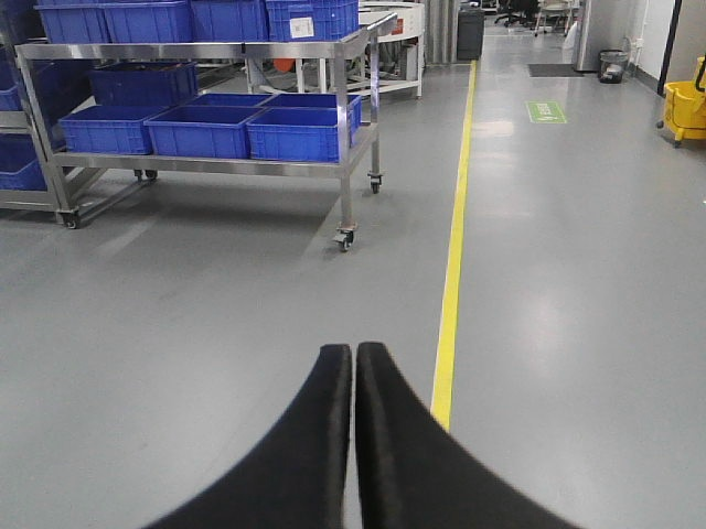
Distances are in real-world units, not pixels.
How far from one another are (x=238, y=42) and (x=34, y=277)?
1.282 m

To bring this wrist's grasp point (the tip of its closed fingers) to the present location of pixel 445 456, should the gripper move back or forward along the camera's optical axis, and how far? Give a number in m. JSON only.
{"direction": "back", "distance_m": 0.046}

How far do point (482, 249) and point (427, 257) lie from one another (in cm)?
25.1

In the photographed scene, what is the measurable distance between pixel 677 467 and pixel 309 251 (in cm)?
152.7

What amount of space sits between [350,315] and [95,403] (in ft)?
2.747

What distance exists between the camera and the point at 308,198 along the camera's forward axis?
2.909 m

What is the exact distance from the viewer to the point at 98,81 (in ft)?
8.720

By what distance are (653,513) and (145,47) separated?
225.6cm

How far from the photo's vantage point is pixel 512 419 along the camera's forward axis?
1474mm

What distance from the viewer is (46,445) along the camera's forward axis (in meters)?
1.441

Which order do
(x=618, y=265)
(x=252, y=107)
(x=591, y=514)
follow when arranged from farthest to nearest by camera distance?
(x=252, y=107) → (x=618, y=265) → (x=591, y=514)

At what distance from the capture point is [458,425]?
145.6 cm

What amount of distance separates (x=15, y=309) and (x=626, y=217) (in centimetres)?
261.8

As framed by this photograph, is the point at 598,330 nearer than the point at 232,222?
Yes

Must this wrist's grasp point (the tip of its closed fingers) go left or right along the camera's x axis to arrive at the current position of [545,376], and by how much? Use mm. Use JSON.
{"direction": "right", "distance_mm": 560}

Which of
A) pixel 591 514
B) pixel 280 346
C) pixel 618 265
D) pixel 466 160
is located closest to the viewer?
pixel 591 514

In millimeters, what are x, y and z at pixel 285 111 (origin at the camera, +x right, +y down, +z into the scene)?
(-327, -628, 2518)

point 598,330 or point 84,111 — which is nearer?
point 598,330

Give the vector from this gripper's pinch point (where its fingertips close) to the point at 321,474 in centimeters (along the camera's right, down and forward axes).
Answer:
(-0.4, -0.1, -5.1)

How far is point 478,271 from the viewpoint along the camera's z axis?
2.178m

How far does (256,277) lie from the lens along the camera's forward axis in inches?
86.26

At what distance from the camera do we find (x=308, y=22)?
212.3 cm

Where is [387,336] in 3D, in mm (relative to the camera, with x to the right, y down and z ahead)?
(106, 299, 1812)

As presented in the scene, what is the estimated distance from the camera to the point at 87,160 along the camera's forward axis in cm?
249.8

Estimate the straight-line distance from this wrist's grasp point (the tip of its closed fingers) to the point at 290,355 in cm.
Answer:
166.4

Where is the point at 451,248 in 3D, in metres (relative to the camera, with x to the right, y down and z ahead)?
(0.414, 0.006, 2.354)

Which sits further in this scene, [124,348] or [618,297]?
[618,297]
